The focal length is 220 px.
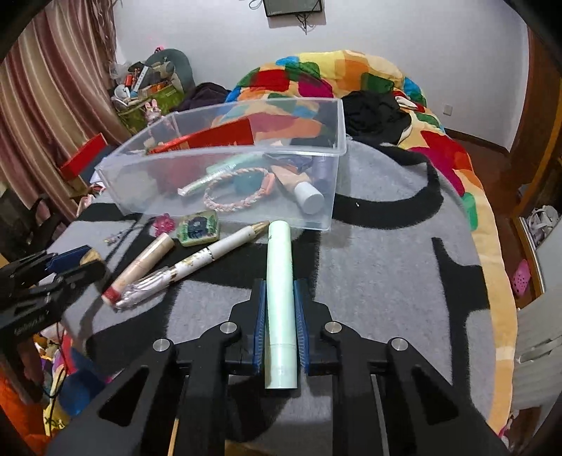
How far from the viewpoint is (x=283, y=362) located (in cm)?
8.5

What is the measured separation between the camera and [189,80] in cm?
139.2

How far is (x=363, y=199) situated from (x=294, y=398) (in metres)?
0.178

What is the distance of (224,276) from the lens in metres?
0.153

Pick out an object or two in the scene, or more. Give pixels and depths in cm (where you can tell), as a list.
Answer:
- red packet (218, 139): 24.1 cm
- braided bracelet (235, 191)
- mint tube (279, 298): 10.4 cm
- grey blanket (386, 263): 14.7 cm

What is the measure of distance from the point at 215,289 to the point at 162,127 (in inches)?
10.40

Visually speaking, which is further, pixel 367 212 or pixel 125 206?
pixel 125 206

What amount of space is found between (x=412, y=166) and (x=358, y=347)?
0.234m

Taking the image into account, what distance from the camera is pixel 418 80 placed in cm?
110.6

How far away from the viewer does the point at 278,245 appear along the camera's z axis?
13.6 cm

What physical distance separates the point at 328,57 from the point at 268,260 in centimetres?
91.2

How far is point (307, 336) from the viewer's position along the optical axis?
7.2 cm

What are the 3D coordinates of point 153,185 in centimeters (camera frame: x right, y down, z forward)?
(-11.6, -4.5, 18.0)

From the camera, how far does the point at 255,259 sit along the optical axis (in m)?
0.161

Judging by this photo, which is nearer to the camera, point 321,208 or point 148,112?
point 321,208

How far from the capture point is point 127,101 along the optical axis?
1.289 m

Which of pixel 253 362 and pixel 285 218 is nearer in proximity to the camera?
pixel 253 362

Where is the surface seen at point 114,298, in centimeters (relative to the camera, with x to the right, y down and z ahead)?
(-13.0, 5.3, 13.4)
